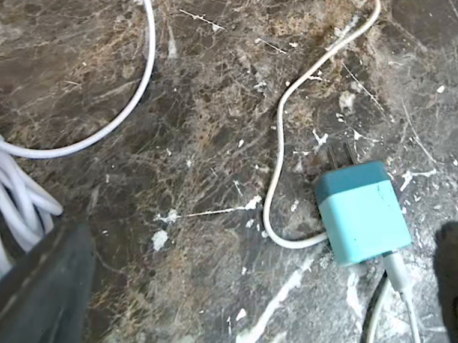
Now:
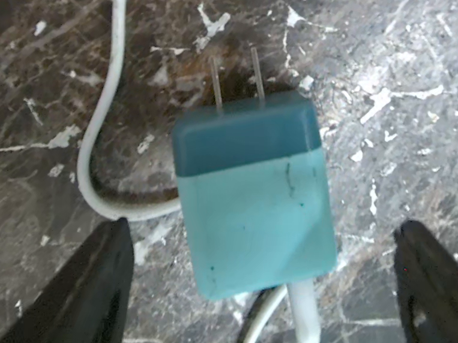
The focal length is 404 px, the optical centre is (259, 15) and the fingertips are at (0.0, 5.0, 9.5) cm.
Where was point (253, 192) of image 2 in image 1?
[365, 199]
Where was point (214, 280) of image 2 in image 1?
[357, 246]
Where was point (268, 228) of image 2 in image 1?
[375, 216]
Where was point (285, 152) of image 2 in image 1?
[376, 180]
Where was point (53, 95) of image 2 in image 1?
[247, 178]
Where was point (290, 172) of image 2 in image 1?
[379, 190]
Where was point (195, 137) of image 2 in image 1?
[333, 176]
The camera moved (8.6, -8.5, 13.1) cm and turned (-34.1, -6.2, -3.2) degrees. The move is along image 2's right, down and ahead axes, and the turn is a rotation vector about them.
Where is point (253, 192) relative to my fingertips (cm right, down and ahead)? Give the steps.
Match in image 1: (365, 199)
Lens distortion: small
Without the rotation = (365, 199) rotated by (34.1, 6.2, 3.2) degrees = (400, -45)
Disparity in y = -45 - 192 = -237 px
Pixels from centre = -45 - 15 = -60 px
Depth = (focal length · move down - pixels from centre · move ahead) / disparity = (404 · (-8.5) - (-60) · 13.1) / (-237) = (-3434 - (-786)) / (-237) = -2648 / (-237) = 11.2 cm
Right of the camera ≈ -0.2 cm
Down from the camera ≈ 4.6 cm
Offset = (right, down, depth) - fingertips = (-0.2, 4.6, 11.2) - (0.0, 5.0, 9.5) = (-0.2, -0.4, 1.7) cm
Would the fingertips close on that exact spot? no
